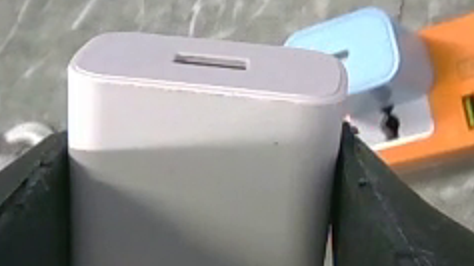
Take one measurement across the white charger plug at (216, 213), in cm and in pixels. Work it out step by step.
Real span ≈ 4.3 cm
Endpoints: (70, 197), (327, 226)
Span in pixels = √((327 - 70)² + (226 - 197)²) = 259 px
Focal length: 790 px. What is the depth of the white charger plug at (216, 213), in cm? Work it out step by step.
Depth = focal length · real span / span in pixels = 790 · 4.3 / 259 = 13.1 cm
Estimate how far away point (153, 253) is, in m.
0.132
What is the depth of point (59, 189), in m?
0.134
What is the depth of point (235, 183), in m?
0.127
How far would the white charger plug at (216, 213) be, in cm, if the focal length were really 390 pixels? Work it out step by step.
Depth = focal length · real span / span in pixels = 390 · 4.3 / 259 = 6.5 cm
